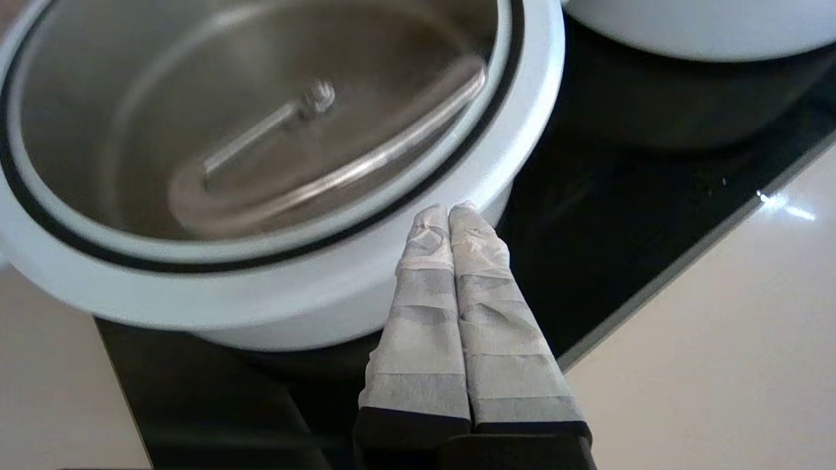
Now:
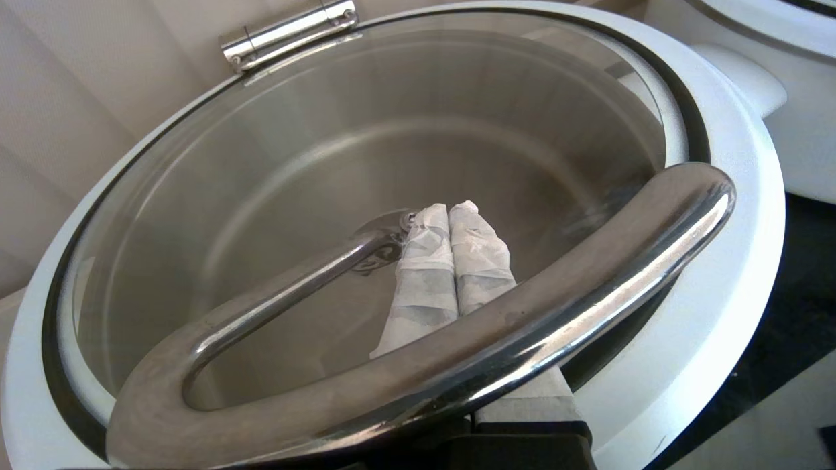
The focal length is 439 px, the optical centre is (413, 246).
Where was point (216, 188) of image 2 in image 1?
[110, 51]
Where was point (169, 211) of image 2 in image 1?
[60, 67]
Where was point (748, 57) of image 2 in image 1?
out of view
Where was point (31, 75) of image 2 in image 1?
out of view
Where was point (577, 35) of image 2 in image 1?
out of view
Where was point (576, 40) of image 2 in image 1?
out of view
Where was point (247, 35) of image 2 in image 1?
out of view
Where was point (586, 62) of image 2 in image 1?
out of view
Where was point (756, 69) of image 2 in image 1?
out of view
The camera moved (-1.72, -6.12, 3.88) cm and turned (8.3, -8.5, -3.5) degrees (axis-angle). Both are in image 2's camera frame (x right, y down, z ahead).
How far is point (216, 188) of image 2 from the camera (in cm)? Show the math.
Match in image 1: (110, 51)
Lens distortion: small
With the camera's turn undone = (110, 51) rotated by (-8.3, 8.5, 3.5) degrees = (219, 121)
Parallax in y = 121 - 188 = -67 px
Pixels from centre = 121 - 246 = -125 px
Depth = (focal length * move down - pixels from centre * move ahead) / parallax = (439 * (-6.12) - (-125) * 3.88) / (-67) = (-2686.68 - (-485)) / (-67) = -2201.68 / (-67) = 32.9 cm
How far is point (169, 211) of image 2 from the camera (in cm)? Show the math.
Match in image 1: (60, 67)
Lens distortion: small
With the camera's turn undone = (60, 67) rotated by (-8.3, 8.5, 3.5) degrees = (177, 134)
Parallax in y = 134 - 211 = -77 px
Pixels from centre = 134 - 246 = -112 px
Depth = (focal length * move down - pixels from centre * move ahead) / parallax = (439 * (-6.12) - (-112) * 3.88) / (-77) = (-2686.68 - (-434.56)) / (-77) = -2252.12 / (-77) = 29.2 cm
